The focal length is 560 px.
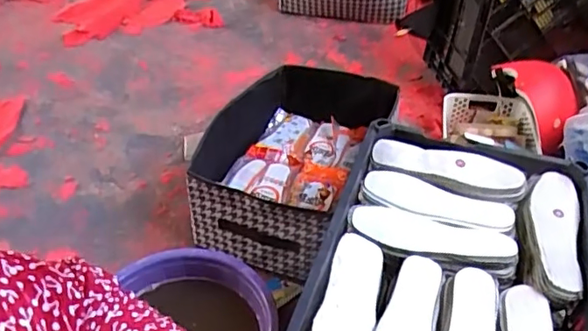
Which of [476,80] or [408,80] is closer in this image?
[476,80]

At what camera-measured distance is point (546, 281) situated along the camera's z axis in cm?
69.6

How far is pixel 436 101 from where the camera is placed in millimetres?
1450

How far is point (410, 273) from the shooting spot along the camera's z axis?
2.438 feet

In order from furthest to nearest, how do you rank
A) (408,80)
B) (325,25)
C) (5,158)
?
(325,25), (408,80), (5,158)

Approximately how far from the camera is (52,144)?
1393 mm

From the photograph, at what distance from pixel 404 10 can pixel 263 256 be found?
1.12 metres

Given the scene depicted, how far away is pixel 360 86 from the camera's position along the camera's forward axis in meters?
1.22

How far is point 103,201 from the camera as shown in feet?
3.95

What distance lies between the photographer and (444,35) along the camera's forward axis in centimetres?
141.8

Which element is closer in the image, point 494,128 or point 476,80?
point 494,128

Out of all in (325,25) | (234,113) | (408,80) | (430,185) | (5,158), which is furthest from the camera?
(325,25)

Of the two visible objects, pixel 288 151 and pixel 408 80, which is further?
pixel 408 80

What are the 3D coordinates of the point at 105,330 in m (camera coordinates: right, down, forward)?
(-0.101, 0.089, 0.299)

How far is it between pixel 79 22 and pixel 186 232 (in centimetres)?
117.7

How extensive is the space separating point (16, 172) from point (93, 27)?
88.3 centimetres

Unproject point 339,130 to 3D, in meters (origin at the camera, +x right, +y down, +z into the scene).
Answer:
(0.104, -0.080, 1.263)

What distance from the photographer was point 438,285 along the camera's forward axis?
2.410 feet

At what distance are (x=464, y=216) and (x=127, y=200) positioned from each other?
71.9 cm

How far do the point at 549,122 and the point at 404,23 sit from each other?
0.72 meters

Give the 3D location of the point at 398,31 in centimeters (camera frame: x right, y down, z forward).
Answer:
(32.5, -41.8, 173.1)

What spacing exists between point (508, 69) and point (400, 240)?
0.59 metres

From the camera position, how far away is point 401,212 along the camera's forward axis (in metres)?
0.81
